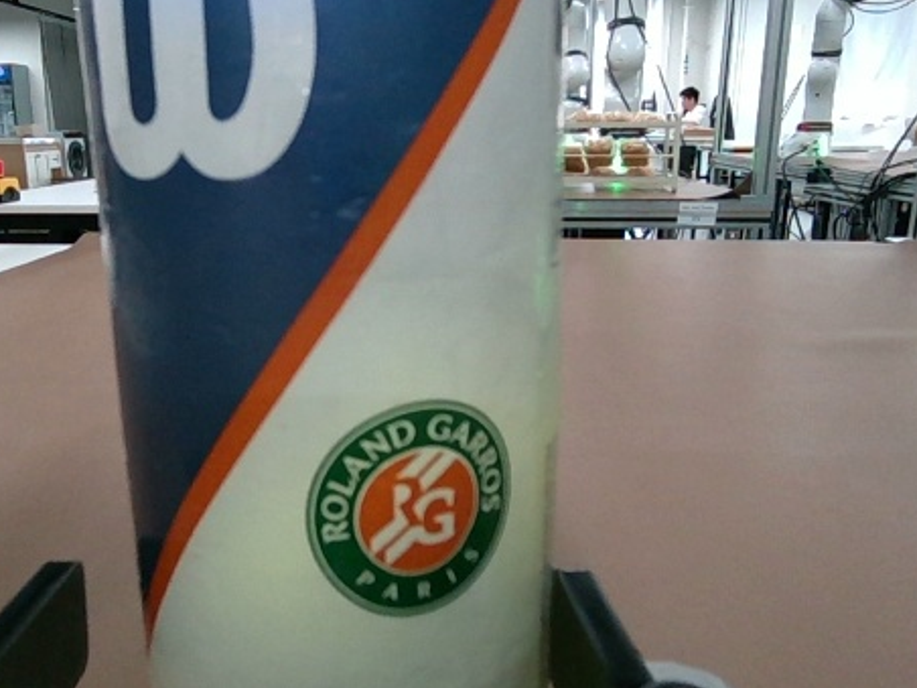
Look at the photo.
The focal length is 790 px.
From the end effector fingertips to the can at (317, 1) it is 123 millimeters.
